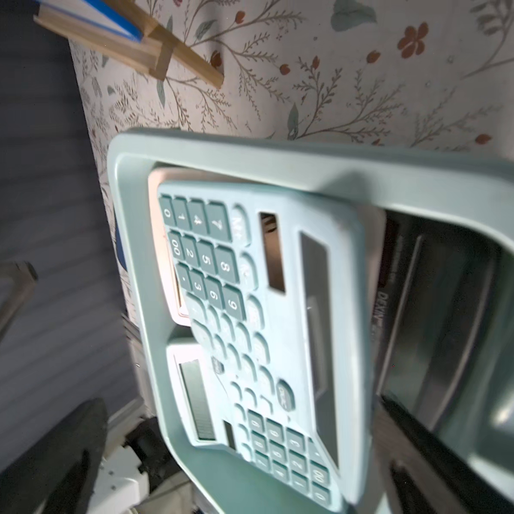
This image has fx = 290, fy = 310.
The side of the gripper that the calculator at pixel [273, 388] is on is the right.
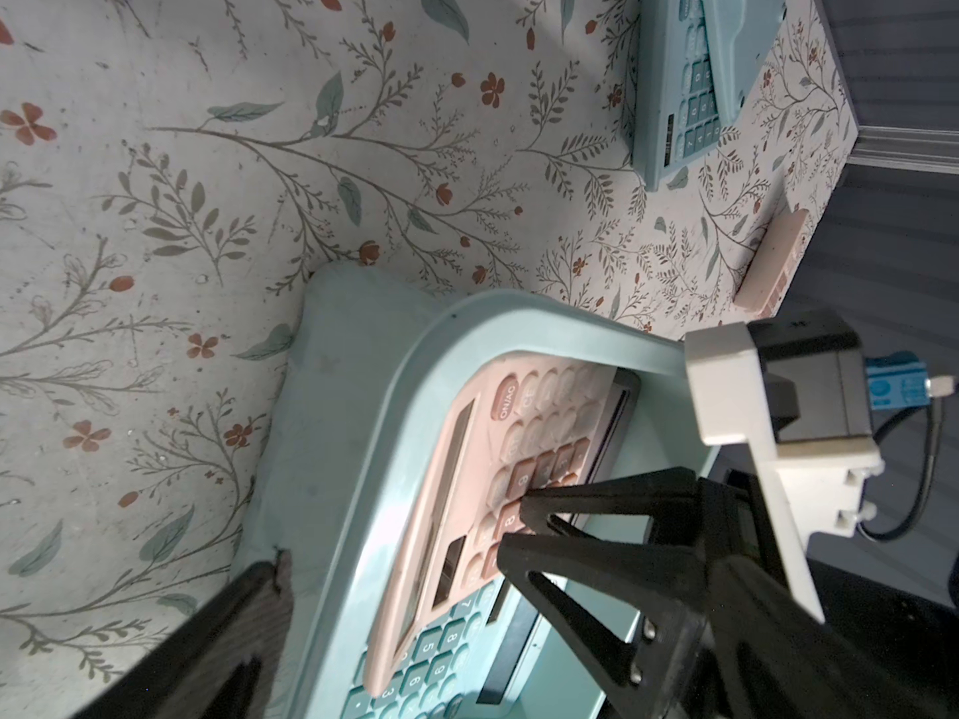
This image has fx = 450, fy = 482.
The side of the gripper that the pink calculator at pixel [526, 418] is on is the right.
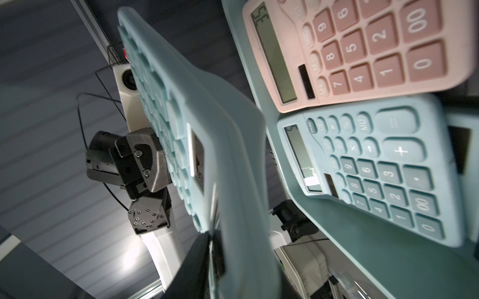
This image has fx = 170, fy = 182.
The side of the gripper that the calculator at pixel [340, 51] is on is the right.
